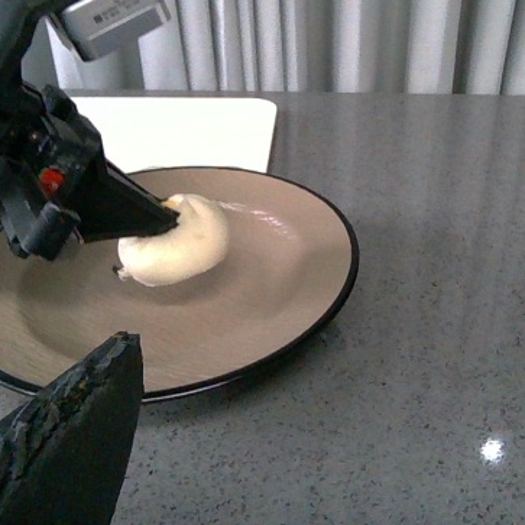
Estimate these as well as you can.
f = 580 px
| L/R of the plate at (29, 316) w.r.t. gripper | left |
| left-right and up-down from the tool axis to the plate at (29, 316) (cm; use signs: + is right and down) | (-16.1, 12.6) |
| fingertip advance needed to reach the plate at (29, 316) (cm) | 16.2 |
